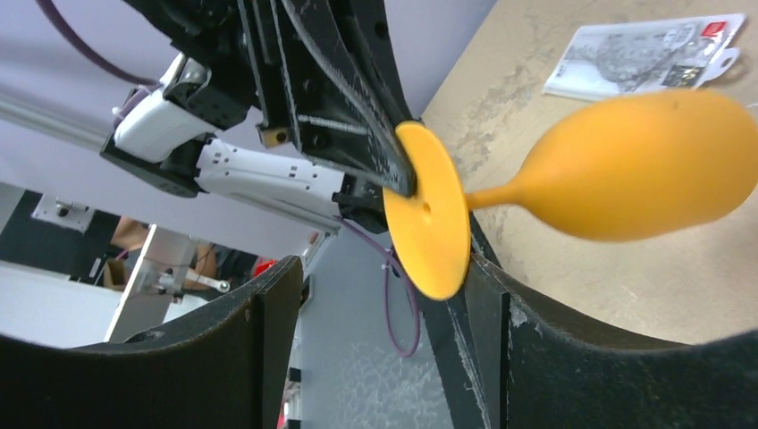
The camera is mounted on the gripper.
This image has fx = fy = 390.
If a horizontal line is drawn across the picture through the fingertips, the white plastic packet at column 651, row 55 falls above it.
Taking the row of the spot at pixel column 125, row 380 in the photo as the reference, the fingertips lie above it.
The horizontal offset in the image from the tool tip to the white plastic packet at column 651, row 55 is 24.4 centimetres right.
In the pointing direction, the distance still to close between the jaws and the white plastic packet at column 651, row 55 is 25.6 centimetres.
